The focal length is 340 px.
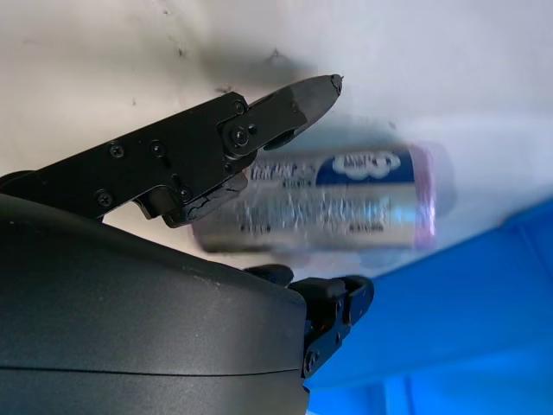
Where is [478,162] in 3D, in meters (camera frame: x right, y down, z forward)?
(0.105, -0.025, 0.182)

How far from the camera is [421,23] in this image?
13.7cm

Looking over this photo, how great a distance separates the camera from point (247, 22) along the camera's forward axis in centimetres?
14.1

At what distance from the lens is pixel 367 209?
0.474 ft

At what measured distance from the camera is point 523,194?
0.641 ft

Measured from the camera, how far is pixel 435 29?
0.14 metres

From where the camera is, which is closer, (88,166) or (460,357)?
(88,166)

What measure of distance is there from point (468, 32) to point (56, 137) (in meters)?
0.21

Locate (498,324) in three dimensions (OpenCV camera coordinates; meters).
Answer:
(0.114, 0.062, 0.179)

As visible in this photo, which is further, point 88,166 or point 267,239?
point 267,239

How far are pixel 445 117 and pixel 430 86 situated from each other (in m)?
0.02

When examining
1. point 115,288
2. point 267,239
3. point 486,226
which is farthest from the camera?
point 486,226

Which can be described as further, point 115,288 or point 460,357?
point 460,357

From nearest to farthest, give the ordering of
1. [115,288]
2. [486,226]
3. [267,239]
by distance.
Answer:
[115,288]
[267,239]
[486,226]

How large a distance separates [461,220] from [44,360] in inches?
8.74

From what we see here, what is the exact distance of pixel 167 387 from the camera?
6.1 centimetres

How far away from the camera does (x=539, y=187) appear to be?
19.1 centimetres

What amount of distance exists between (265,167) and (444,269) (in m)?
0.14

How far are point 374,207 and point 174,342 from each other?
10.3cm

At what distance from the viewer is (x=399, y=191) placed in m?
0.14

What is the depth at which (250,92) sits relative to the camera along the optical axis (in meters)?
0.16

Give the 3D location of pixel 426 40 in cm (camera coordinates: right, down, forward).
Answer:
(6.0, -7.0, 14.1)

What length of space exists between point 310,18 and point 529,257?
0.17 meters
